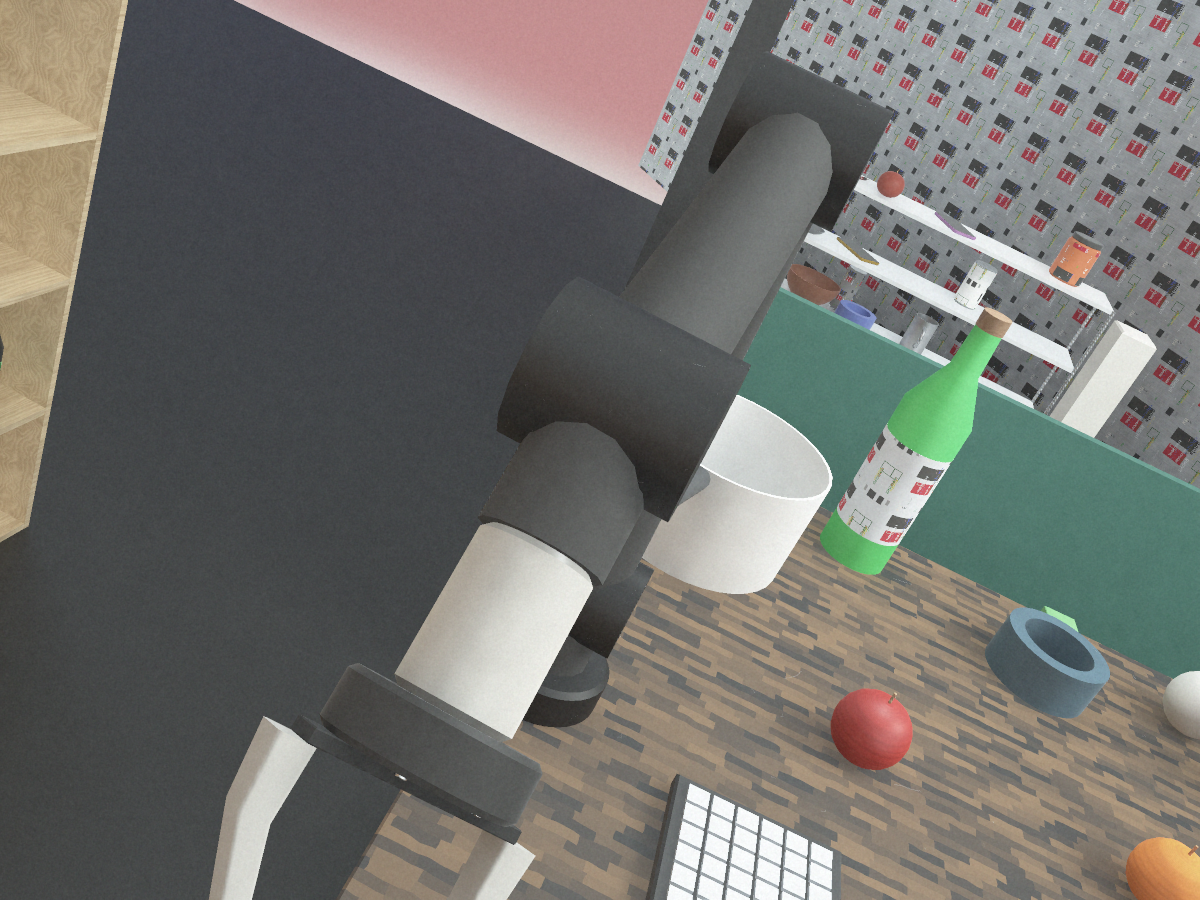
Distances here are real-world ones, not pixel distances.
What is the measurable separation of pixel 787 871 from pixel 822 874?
0.029m

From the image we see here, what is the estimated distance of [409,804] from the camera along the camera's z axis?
2.287 ft

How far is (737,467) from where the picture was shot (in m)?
1.189

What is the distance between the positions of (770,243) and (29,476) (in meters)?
1.801

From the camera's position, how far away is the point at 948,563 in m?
1.668

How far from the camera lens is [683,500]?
912 mm

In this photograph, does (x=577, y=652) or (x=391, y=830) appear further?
(x=577, y=652)

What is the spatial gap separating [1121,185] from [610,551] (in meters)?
3.890

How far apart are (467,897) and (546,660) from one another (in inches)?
3.74

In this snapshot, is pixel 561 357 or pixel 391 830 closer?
pixel 561 357

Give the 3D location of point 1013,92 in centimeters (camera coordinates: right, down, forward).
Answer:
(153.5, -132.7, 414.3)

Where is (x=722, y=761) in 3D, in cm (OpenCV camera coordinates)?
(9.3, 23.7, 84.8)

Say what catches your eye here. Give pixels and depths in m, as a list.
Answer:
- bottle (911, 455): 1.128 m

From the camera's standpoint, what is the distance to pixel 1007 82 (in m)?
4.168

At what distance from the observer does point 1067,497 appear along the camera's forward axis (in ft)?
5.204

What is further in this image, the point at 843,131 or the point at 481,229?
the point at 481,229

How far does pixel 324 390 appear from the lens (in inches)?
110.68

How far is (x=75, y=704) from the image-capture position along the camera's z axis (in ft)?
5.677
